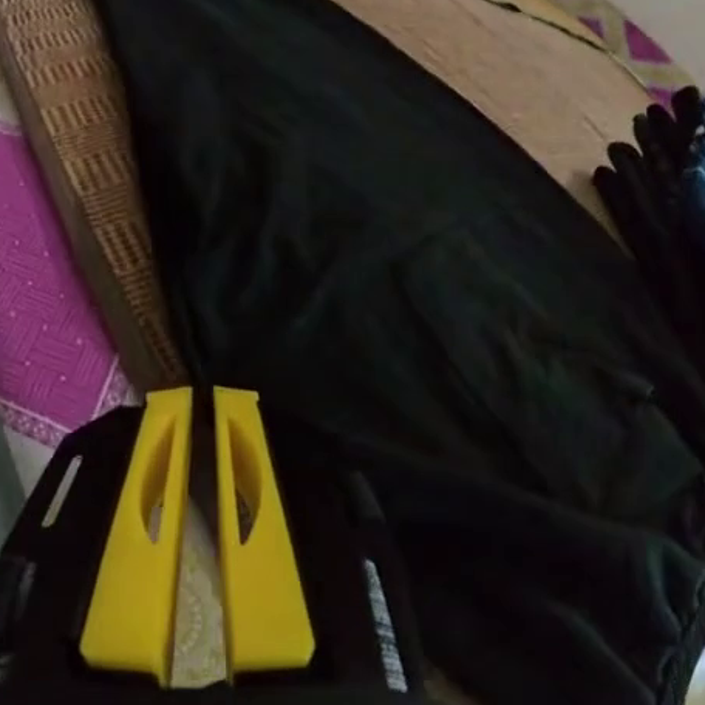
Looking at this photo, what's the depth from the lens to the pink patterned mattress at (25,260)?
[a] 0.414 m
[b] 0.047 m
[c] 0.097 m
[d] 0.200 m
[d]
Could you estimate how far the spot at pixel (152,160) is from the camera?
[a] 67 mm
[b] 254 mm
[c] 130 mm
[b]
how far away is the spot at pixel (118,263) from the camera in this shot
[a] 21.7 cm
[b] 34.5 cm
[a]
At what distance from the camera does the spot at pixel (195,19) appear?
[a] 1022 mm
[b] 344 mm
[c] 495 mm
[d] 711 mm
[b]
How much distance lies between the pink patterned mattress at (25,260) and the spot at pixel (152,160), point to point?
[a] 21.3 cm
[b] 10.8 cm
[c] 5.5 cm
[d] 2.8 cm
[b]
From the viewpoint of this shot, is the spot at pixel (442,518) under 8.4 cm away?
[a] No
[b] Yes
[a]
